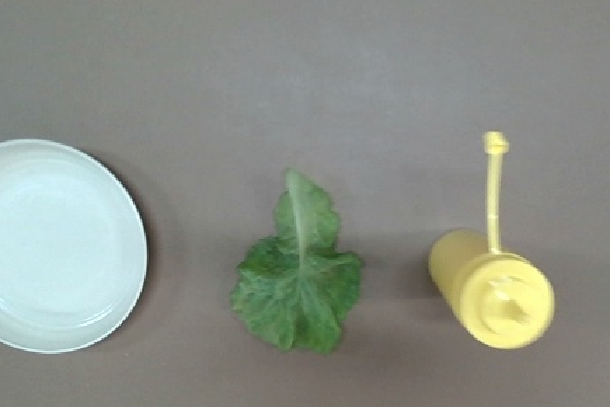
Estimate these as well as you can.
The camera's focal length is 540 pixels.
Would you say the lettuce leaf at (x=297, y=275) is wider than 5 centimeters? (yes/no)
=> Yes.
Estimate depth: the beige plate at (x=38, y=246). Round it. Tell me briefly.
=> Somewhere near 51 centimeters.
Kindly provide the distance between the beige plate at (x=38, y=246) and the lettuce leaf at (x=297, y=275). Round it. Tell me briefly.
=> Roughly 25 centimeters.
